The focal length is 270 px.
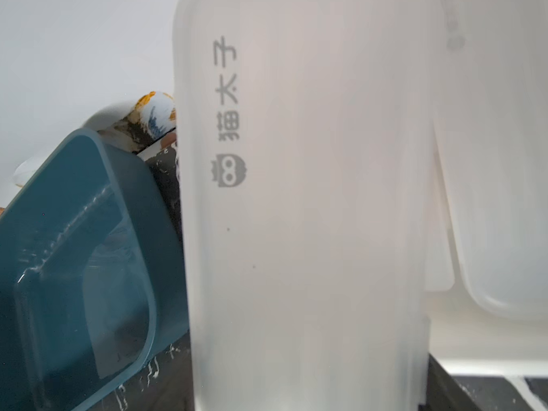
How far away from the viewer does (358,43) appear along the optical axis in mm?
70

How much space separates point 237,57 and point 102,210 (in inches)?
15.33

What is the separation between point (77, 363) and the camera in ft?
1.312

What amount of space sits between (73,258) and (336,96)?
47.4cm

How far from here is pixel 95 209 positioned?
39.4cm

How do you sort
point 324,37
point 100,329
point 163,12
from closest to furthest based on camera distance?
point 324,37 → point 163,12 → point 100,329

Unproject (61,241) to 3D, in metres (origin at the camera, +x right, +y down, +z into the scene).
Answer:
(-0.301, 0.048, 0.428)

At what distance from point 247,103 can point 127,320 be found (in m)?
0.375

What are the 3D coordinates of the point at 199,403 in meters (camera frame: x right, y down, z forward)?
(-0.020, 0.051, 0.077)

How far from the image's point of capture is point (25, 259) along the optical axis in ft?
1.450

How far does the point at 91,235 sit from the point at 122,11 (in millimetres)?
280

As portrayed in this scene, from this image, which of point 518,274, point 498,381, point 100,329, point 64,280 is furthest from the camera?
point 64,280

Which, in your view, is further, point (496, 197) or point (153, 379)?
point (153, 379)

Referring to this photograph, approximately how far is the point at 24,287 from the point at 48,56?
0.352 metres

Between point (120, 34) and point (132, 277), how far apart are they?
25.4 cm

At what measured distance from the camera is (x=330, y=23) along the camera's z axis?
70 mm

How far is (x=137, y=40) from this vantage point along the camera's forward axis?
0.876 feet

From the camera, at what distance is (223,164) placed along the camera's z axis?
0.237ft

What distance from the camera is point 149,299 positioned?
241 mm

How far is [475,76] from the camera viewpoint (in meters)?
0.158

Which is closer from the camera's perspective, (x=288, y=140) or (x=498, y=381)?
(x=288, y=140)

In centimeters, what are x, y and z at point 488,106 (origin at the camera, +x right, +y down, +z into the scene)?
(13.4, -5.8, 15.4)

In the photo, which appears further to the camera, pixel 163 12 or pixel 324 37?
pixel 163 12
